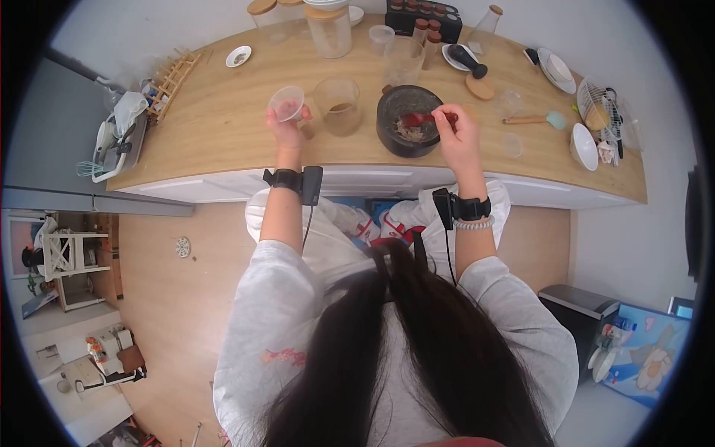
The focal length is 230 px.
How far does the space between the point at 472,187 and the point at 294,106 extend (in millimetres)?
340

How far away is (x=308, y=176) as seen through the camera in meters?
0.39

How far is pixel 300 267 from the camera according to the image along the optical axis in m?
0.36

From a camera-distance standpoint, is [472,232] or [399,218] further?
[399,218]

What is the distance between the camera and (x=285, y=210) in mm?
379

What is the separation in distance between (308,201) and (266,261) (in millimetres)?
127

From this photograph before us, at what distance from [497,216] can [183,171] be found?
2.845 feet

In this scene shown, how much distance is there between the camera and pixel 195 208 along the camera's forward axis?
133.6cm

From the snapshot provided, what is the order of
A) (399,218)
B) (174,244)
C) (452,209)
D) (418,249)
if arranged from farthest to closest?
(174,244) > (399,218) > (418,249) > (452,209)

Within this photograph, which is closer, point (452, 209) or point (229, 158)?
point (452, 209)

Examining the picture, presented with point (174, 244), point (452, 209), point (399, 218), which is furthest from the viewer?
point (174, 244)

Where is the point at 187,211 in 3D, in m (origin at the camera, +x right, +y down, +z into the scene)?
(-1.173, -0.101, 1.317)

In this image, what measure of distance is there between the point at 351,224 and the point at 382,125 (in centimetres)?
41.8

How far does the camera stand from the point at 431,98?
383mm

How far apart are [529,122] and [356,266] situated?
2.040ft

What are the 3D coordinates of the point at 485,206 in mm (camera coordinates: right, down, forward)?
(210, -30, 321)

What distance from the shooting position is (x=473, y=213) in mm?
327

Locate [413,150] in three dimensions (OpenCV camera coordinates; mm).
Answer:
(124, -152, 441)

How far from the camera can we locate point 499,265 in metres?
0.33

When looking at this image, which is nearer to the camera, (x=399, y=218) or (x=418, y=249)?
(x=418, y=249)

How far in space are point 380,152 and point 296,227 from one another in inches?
9.46

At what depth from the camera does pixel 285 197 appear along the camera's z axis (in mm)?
383

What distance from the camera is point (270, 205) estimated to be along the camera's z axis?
0.38 m
